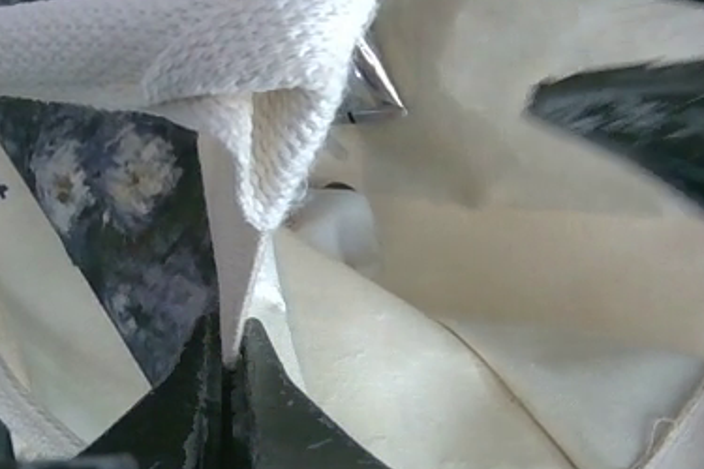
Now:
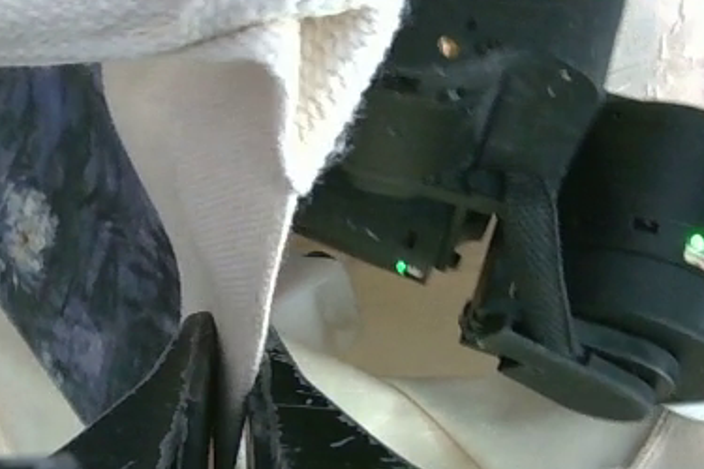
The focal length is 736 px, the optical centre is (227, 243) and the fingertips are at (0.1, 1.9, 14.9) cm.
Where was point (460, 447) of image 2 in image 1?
[507, 386]
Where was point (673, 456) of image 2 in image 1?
out of view
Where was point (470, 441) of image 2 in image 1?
[516, 382]
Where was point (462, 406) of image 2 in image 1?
[509, 347]
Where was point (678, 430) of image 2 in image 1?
out of view
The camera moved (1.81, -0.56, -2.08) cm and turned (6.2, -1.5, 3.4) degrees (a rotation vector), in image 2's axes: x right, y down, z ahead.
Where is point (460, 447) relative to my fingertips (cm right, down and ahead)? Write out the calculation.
Same point in image 1: (507, 386)
Lens distortion: small
Corrected for the turn = (507, 386) rotated by (-6.2, 1.5, -3.4) degrees = (548, 454)
Shift in x = 548 - 460 = 88 px
Pixels from centre = 548 - 227 = 321 px
Depth = (focal length * move right - pixels from centre * move ahead) / shift = (736 * 1.81 - 321 * (-2.08)) / 88 = (1332.16 - (-667.68)) / 88 = 1999.84 / 88 = 22.7 cm
Right of the camera = (x - centre x) * depth / focal length = (460 - 227) * 22.7 / 736 = 7.2 cm
Down from the camera = (y - centre y) * depth / focal length = (447 - 243) * 22.7 / 736 = 6.3 cm
Offset = (right, down, depth) - fingertips = (7.2, 6.3, 22.7) - (0.1, 1.9, 14.9) = (7.1, 4.4, 7.8) cm
If I closed now, would that point be between the fingertips? no
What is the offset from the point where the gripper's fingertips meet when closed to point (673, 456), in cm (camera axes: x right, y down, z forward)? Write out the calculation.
Same point in image 1: out of view, so can't triangulate
Estimated depth: about 22.8 cm
Right of the camera: about 14.0 cm
Down from the camera: about 6.7 cm
Offset = (right, down, depth) - fingertips = (14.0, 6.7, 22.8) - (0.1, 1.9, 14.9) = (13.9, 4.8, 7.9) cm
If I closed now, would that point be between the fingertips? no
